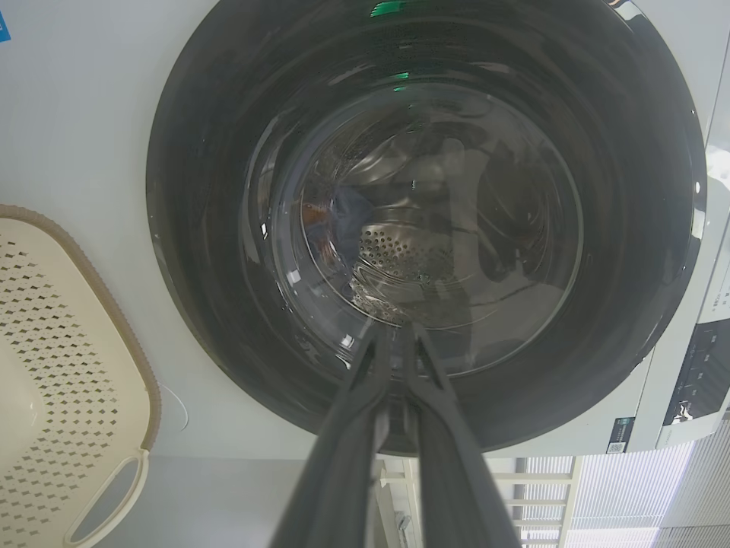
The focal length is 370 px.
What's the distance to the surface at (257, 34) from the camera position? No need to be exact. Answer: ~30 centimetres
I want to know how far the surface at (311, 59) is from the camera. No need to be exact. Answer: ~31 centimetres
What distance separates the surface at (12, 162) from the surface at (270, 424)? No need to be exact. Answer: ~40 centimetres
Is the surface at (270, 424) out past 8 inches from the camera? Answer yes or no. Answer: Yes
